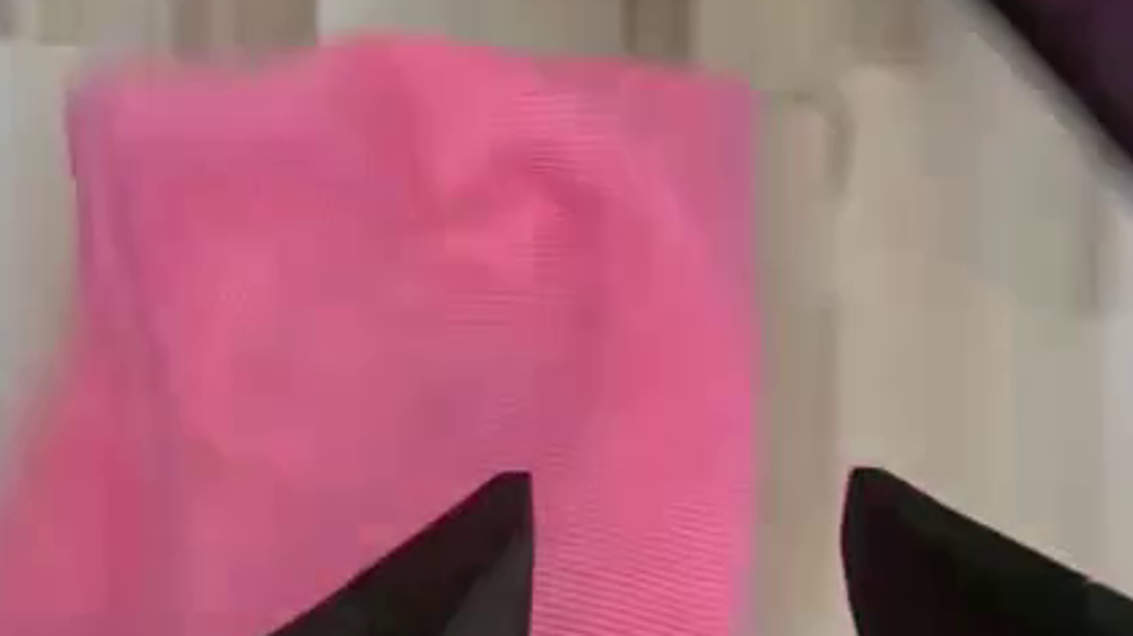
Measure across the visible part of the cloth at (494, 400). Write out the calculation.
Real span ≈ 13.1 cm
Edges: (61, 348), (751, 432)
Span in pixels = √((751 − 61)² + (432 − 348)²) = 695 px
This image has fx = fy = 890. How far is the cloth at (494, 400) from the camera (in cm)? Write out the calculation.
Distance = focal length × real span / span in pixels = 890 × 13.1 / 695 = 16.8 cm
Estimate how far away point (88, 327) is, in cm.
14.5
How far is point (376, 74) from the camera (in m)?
0.166
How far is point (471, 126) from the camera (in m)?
0.173
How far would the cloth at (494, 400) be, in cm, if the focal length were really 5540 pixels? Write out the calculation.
Distance = focal length × real span / span in pixels = 5540 × 13.1 / 695 = 104.4 cm
